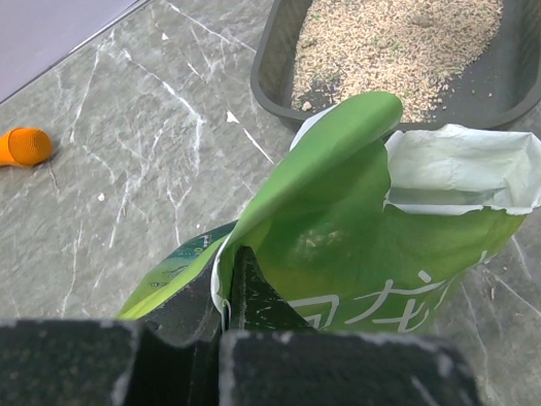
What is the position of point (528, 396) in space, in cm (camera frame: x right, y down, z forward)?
(18.1, 13.6, 28.8)

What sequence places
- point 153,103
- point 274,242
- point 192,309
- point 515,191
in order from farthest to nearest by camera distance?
point 153,103, point 515,191, point 274,242, point 192,309

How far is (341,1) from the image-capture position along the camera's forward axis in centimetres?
50.1

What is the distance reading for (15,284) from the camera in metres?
0.442

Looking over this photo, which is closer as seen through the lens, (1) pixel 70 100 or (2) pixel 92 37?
(1) pixel 70 100

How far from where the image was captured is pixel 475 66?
413 millimetres

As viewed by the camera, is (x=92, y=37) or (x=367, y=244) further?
(x=92, y=37)

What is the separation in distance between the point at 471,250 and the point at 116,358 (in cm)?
16.7

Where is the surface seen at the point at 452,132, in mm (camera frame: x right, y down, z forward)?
(88, -34, 197)

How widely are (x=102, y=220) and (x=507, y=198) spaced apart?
399mm

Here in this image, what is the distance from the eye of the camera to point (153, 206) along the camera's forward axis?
0.441m

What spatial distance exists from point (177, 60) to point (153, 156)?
0.151 meters

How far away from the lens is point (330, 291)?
0.162 metres

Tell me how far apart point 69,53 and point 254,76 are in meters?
0.375

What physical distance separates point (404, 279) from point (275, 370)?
0.480 ft

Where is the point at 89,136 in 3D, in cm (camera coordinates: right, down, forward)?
(-23.7, -8.7, 51.5)

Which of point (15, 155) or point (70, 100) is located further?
point (70, 100)

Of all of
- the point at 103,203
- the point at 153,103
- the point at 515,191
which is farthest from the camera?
the point at 153,103

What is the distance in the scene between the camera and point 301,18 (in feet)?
1.605

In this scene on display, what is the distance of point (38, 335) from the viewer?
33 millimetres

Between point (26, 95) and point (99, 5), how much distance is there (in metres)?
0.180

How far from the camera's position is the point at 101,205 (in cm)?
46.0

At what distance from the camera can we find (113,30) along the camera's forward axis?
1.980ft
